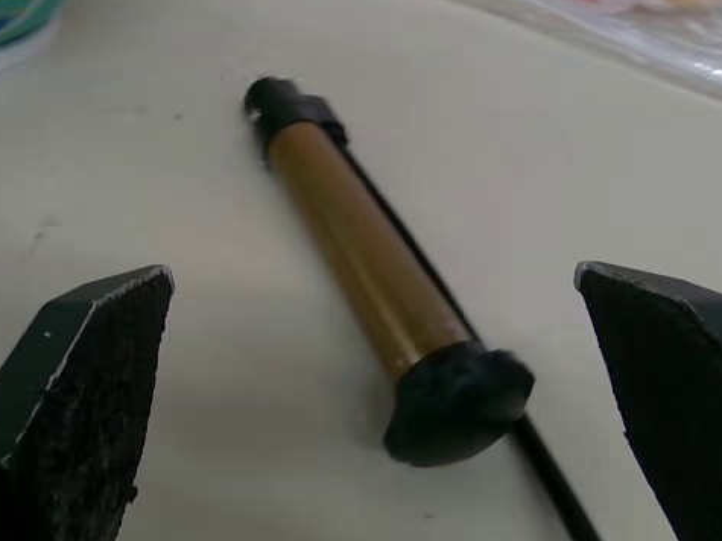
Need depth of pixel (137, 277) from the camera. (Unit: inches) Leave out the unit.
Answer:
3.5
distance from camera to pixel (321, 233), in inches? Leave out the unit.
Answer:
8.4
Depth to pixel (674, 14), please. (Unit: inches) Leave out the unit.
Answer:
17.9
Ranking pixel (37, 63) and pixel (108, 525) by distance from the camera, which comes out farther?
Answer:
pixel (37, 63)
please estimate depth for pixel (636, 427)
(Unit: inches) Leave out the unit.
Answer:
3.5
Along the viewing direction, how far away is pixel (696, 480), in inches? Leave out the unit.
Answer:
3.0
